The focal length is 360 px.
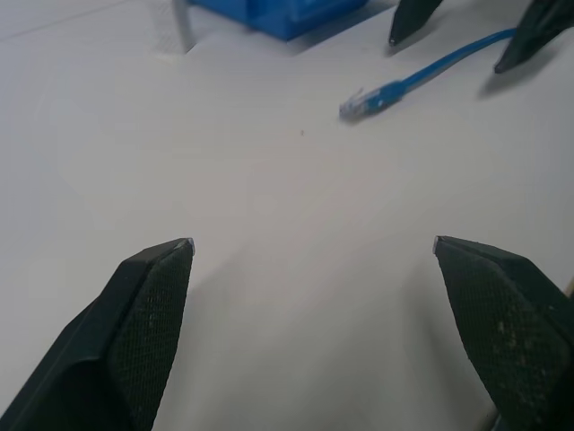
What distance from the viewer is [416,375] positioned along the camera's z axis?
10.6cm

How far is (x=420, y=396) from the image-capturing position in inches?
4.01

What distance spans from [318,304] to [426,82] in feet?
0.537

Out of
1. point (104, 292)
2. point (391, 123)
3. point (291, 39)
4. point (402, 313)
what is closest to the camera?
point (104, 292)

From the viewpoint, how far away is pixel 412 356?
109 mm

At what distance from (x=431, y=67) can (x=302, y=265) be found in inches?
6.41

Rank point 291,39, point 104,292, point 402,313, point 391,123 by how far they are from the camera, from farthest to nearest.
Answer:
point 291,39 > point 391,123 > point 402,313 > point 104,292

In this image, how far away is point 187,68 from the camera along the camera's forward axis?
235 millimetres

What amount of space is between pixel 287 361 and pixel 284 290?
24 millimetres

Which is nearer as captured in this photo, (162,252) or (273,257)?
(162,252)

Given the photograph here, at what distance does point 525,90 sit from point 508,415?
0.203m

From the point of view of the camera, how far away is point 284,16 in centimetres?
23.1

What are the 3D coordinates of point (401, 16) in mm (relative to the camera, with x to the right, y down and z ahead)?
(71, -124, 217)

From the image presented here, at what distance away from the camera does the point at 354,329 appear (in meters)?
0.116

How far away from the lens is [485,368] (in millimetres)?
76

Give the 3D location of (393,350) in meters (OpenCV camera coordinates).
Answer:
(0.033, 0.042, 0.111)

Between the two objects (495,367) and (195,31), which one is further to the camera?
(195,31)

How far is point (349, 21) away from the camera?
274 mm

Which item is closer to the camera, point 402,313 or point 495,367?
point 495,367

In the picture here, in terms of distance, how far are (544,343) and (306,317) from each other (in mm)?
71

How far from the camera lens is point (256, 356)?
0.108 meters

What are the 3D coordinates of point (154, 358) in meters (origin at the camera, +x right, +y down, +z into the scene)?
(-0.027, 0.029, 0.073)
